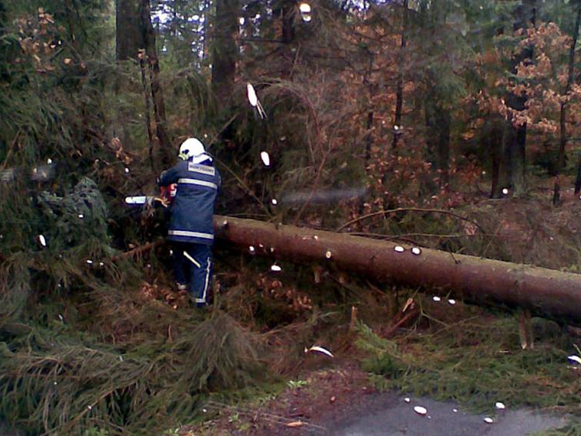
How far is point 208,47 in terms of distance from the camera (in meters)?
9.38

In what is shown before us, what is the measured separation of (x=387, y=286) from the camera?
23.2 feet

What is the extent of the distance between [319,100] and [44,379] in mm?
4216

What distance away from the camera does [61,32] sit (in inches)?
306

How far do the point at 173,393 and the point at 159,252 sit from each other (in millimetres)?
3094

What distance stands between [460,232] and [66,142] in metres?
4.34

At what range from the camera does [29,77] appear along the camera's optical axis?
6674 mm

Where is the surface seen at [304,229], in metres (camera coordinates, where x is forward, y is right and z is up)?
(7.66, 0.15, -0.12)

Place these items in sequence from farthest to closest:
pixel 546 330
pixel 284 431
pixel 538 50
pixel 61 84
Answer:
pixel 538 50 > pixel 61 84 > pixel 546 330 > pixel 284 431

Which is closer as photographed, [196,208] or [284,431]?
[284,431]

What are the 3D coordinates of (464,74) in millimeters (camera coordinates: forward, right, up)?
(13043, 3220, 2654)

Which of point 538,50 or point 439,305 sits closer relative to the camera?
point 439,305

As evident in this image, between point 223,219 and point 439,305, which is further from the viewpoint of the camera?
point 223,219

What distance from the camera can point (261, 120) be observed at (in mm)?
8564

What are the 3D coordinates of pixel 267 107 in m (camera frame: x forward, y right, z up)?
(8.45, -0.28, 1.32)

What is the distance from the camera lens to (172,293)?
7.74m

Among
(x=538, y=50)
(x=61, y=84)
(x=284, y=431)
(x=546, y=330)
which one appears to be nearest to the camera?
(x=284, y=431)

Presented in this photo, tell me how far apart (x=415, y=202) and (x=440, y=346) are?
3495 millimetres

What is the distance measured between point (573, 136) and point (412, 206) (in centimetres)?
748

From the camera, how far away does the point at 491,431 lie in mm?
4847

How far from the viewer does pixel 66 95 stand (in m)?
7.50

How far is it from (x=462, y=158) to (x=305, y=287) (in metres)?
8.04

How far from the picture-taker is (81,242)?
265 inches
